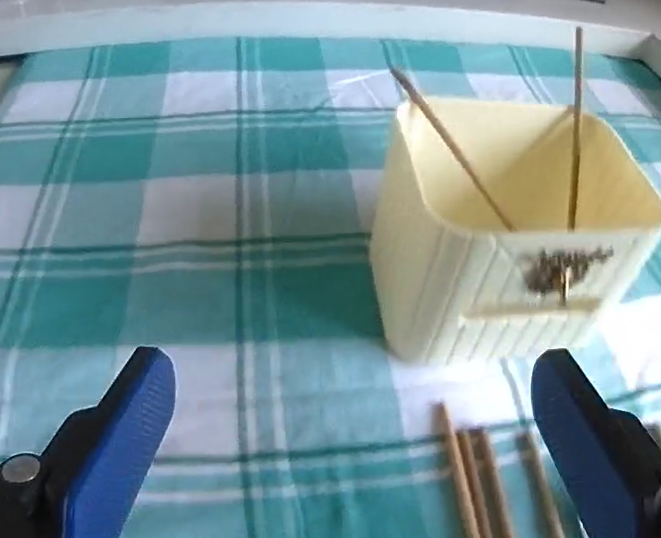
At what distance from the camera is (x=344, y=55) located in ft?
2.005

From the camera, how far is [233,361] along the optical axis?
351 millimetres

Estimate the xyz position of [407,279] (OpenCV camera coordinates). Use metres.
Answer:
(0.044, 0.006, 0.318)

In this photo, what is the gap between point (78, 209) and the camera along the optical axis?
426mm

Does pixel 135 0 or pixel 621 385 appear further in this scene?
pixel 135 0

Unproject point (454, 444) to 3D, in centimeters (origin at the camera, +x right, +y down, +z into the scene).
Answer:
(7.5, 10.8, 32.1)

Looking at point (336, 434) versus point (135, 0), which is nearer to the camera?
point (336, 434)

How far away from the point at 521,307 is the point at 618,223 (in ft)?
0.314

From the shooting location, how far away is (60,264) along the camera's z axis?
15.24 inches

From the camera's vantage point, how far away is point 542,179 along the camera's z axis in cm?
37.8

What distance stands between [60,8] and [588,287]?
63.5cm

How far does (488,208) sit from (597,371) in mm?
144

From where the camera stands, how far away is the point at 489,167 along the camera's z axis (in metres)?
0.378

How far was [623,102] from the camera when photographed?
2.047 ft

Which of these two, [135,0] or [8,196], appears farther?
[135,0]

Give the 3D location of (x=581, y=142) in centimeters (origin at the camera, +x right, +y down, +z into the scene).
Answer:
(18.1, -8.8, 36.1)

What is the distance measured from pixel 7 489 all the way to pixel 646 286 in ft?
1.549

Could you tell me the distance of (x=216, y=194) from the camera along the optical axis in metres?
0.450

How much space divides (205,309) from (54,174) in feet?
0.691

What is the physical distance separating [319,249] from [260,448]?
166 mm

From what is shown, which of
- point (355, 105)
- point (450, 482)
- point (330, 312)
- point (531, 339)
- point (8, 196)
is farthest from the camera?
point (355, 105)

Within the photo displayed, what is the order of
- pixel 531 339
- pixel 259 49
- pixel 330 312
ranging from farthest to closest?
pixel 259 49, pixel 330 312, pixel 531 339

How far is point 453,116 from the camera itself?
0.354 m
